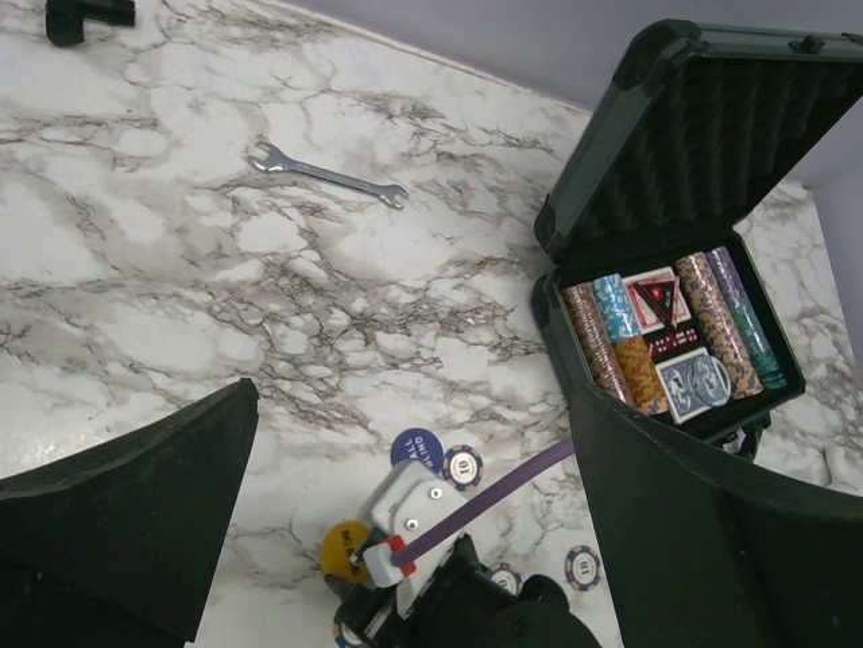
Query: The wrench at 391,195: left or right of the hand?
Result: Looks like left.
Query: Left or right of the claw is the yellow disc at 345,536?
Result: I'd say left.
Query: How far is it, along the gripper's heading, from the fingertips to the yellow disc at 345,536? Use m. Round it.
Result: 0.05 meters ahead.
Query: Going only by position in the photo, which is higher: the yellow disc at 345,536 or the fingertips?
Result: The fingertips are higher in the photo.
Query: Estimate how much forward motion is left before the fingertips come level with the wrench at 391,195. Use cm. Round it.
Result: Estimated 36 centimeters.
